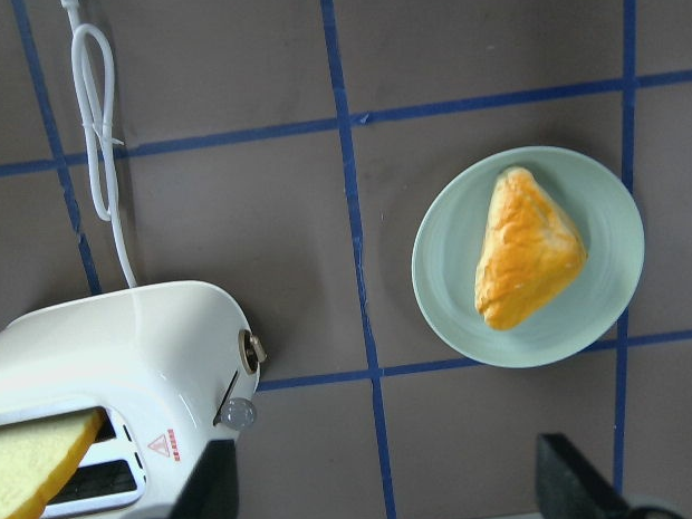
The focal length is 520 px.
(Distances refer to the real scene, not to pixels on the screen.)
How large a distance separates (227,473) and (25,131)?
41.9cm

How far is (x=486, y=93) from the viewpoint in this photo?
423 millimetres

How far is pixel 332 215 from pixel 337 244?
0.088ft

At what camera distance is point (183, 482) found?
0.343m

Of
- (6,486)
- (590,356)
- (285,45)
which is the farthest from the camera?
(590,356)

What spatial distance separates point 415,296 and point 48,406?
0.299m

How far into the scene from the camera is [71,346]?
0.362 metres

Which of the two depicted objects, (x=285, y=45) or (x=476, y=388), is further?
(x=476, y=388)

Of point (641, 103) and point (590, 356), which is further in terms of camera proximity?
point (590, 356)

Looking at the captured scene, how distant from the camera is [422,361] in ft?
1.625

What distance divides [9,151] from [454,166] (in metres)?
0.381

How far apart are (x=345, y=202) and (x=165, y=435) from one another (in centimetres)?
23.2

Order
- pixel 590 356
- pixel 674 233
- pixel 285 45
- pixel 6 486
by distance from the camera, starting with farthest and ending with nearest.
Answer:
pixel 590 356
pixel 674 233
pixel 285 45
pixel 6 486

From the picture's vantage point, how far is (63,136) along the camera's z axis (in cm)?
43.7

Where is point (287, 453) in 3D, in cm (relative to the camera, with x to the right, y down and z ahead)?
(-6.0, 19.8, 52.6)

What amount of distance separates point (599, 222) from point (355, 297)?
22.3 centimetres

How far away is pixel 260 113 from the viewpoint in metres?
0.429

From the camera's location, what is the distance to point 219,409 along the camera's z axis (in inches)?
14.27

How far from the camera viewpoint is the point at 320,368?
1.635 ft

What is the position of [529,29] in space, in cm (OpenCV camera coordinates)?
(14.6, -18.3, 40.8)

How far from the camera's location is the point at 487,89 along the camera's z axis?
0.422 meters

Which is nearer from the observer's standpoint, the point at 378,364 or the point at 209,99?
the point at 209,99

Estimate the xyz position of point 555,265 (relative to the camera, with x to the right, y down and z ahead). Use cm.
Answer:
(16.8, 0.5, 41.4)
